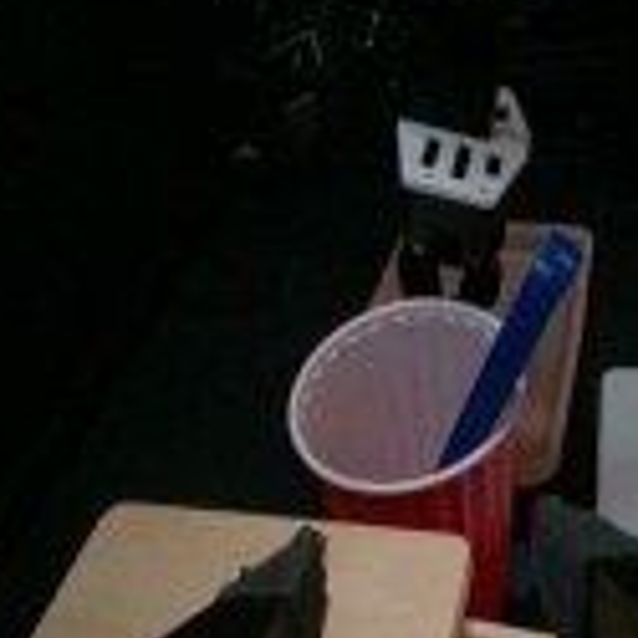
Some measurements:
From where the picture was taken, the surface at (370,553) is about 24.8 centimeters away.
In this image, the depth of the surface at (262,635) is roughly 10.0 centimeters.
The surface at (431,456) lies at roughly 35.5 centimeters from the camera.
In camera coordinates, the surface at (242,267) has a depth of 60.9 centimeters.
Of the surface at (395,359) and the surface at (553,119), the lower depth value goes to the surface at (395,359).
